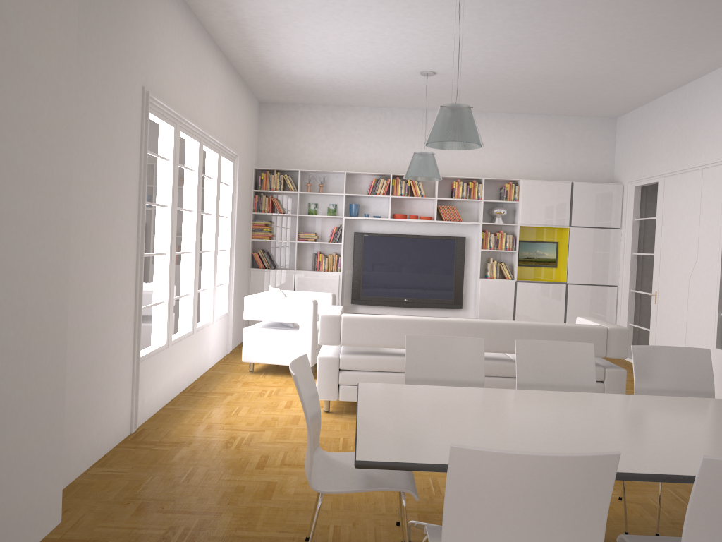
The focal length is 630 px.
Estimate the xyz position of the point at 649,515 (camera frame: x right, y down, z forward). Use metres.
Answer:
(1.63, 1.46, 3.55)

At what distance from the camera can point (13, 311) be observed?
2635mm

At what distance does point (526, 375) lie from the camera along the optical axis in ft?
12.2

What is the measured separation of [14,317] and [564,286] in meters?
7.80

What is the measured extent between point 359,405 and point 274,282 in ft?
20.8

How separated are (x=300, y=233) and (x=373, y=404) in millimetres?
6376

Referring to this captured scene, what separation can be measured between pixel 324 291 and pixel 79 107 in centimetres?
581

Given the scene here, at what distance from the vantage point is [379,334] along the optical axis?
5.27 metres

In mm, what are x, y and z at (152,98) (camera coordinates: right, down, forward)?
(-1558, -1191, 4675)

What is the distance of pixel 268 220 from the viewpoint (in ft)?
30.7

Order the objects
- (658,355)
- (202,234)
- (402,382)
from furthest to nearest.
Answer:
(202,234), (402,382), (658,355)

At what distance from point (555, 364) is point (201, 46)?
4421mm

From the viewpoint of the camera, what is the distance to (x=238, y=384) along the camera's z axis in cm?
623

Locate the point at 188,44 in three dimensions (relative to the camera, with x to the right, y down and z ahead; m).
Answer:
(-1.54, -1.90, 5.59)

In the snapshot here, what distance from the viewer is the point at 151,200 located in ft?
16.2

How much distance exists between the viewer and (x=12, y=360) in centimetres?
264

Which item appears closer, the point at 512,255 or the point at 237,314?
the point at 237,314

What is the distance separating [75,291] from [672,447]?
123 inches

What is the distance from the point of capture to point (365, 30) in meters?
6.00

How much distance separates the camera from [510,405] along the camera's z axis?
301 centimetres

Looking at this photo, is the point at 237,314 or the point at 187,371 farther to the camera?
the point at 237,314

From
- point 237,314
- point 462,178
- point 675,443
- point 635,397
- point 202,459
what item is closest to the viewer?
point 675,443

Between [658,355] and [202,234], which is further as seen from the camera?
[202,234]
